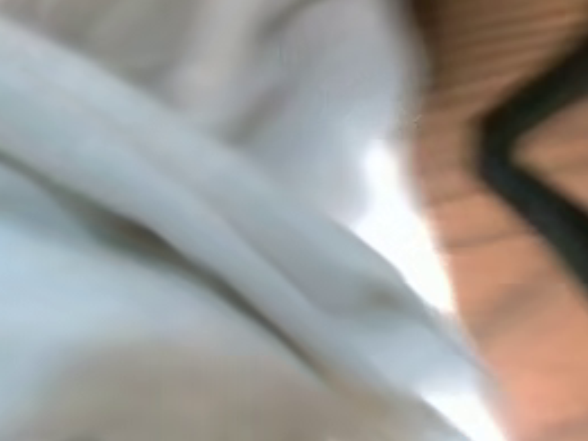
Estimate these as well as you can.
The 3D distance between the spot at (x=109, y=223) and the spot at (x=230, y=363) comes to 46 millimeters.
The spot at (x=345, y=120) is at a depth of 188 millimeters.
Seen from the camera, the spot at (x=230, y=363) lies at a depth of 193 millimeters.
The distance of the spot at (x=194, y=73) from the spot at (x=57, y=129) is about 33 millimeters.
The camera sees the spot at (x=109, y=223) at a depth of 183 millimeters.
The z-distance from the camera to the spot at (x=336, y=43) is 184 millimeters.
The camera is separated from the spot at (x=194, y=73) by 179 millimeters.
